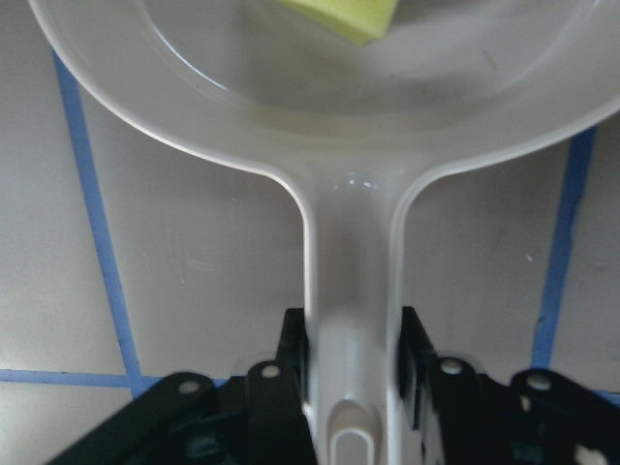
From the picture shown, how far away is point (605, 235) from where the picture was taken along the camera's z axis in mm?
220

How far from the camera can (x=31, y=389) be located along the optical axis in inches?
11.64

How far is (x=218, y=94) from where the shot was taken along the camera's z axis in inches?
7.26

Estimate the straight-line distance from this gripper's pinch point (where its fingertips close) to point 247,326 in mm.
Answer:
115

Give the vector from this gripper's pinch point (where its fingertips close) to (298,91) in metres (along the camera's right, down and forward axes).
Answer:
(-0.019, -0.096, 0.026)

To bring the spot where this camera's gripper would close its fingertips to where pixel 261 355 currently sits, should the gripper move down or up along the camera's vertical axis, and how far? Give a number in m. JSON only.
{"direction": "down", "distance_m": 0.034}

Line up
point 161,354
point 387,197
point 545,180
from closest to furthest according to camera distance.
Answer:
point 387,197, point 545,180, point 161,354

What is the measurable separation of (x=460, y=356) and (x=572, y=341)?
2.31 inches

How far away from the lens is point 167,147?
228mm

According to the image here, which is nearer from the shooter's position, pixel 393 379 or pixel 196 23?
pixel 393 379

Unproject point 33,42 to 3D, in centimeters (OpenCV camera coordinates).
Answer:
(-13.7, -9.1, 21.6)

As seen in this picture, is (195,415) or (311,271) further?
(311,271)

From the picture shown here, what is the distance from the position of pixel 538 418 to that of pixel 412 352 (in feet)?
0.121

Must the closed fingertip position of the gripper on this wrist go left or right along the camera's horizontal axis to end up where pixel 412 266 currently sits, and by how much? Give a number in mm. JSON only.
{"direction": "right", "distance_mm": 38}

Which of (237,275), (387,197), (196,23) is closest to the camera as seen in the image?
(387,197)

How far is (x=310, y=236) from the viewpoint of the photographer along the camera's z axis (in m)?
0.148

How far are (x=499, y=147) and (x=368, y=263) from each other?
5.4 cm

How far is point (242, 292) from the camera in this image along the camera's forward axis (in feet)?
0.828

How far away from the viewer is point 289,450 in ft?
0.247

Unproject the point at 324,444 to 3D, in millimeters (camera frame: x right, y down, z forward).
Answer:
(2, 71, 150)

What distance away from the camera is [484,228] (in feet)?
0.740

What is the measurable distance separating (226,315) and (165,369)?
58mm

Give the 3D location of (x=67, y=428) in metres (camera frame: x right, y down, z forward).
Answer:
(-0.169, 0.133, 0.304)

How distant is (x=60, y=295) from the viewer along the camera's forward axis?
26.7cm

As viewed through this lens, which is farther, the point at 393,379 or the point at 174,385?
the point at 393,379

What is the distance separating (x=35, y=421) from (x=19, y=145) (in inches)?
7.50

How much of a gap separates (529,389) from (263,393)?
0.060 m
